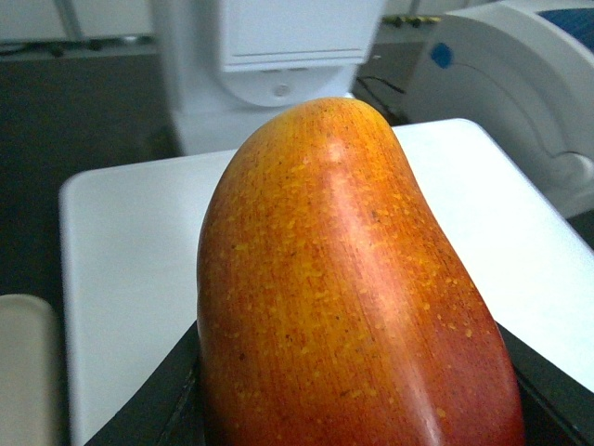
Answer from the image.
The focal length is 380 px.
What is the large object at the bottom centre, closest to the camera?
A mango
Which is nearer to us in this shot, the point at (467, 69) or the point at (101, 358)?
point at (101, 358)
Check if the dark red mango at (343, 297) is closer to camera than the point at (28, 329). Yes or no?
yes
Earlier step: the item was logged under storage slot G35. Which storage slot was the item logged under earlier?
G35
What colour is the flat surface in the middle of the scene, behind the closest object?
The flat surface is white.
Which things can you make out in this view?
A mango, a white flat surface, white machine-like parts, dark gripper edges
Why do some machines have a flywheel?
A flywheel stores rotational energy and helps keep the machine's speed steady.
